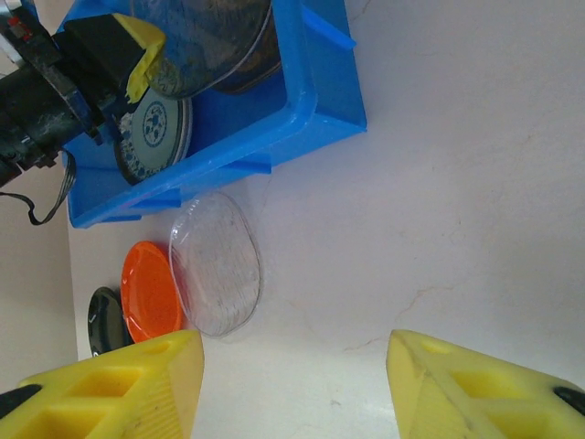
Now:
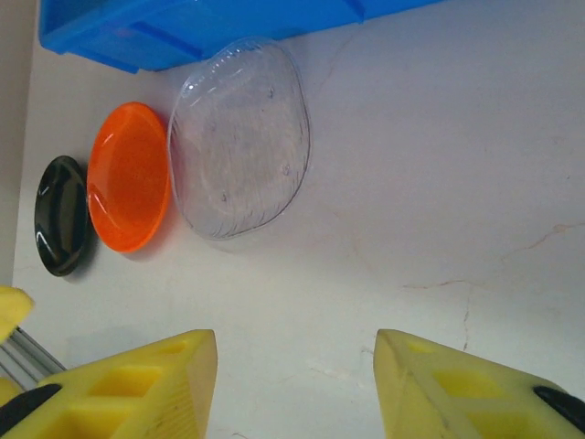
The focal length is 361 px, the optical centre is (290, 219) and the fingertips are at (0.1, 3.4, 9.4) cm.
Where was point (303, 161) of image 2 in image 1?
[262, 268]
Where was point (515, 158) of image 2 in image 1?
[384, 249]
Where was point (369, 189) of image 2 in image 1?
[307, 282]
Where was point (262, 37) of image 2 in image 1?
[215, 188]
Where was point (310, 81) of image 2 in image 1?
[254, 210]
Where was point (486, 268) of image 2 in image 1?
[388, 327]
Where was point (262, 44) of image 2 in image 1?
[215, 193]
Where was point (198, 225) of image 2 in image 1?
[204, 327]
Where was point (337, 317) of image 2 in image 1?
[311, 381]
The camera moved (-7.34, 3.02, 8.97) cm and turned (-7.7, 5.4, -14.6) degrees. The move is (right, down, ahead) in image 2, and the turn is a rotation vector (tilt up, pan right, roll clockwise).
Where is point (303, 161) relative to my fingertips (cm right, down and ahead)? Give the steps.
In image 1: (262, 268)
Lens distortion: small
Corrected for the turn = (262, 268) rotated by (7.7, -5.4, 14.6) degrees = (223, 207)
Parallax in x = 223 - 303 = -80 px
Pixels from centre = 223 - 290 = -67 px
Depth = (focal length · move right - pixels from centre · move ahead) / parallax = (361 · (-7.34) - (-67) · 8.97) / (-80) = (-2649.74 - (-600.99)) / (-80) = -2048.75 / (-80) = 25.6 cm
Right of the camera = (x - centre x) · depth / focal length = (303 - 290) · 25.6 / 361 = 0.9 cm
Down from the camera = (y - centre y) · depth / focal length = (161 - 219) · 25.6 / 361 = -4.1 cm
From the fingertips = (right, down, depth) - fingertips = (0.9, -4.1, 25.6) - (0.1, 3.4, 9.4) = (0.8, -7.5, 16.2) cm
Between the fingers? no
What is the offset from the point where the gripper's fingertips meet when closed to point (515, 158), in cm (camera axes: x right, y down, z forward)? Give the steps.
In image 1: (384, 249)
Lens distortion: small
Corrected for the turn = (384, 249) rotated by (7.7, -5.4, 14.6) degrees = (344, 219)
Parallax in x = 344 - 515 = -171 px
Pixels from centre = 344 - 290 = 54 px
Depth = (focal length · move right - pixels from centre · move ahead) / parallax = (361 · (-7.34) - 54 · 8.97) / (-171) = (-2649.74 - 484.38) / (-171) = -3134.12 / (-171) = 18.3 cm
Right of the camera ≈ 11.6 cm
Down from the camera ≈ -3.1 cm
From the fingertips = (right, down, depth) - fingertips = (11.6, -3.1, 18.3) - (0.1, 3.4, 9.4) = (11.5, -6.5, 8.9) cm
Between the fingers? no
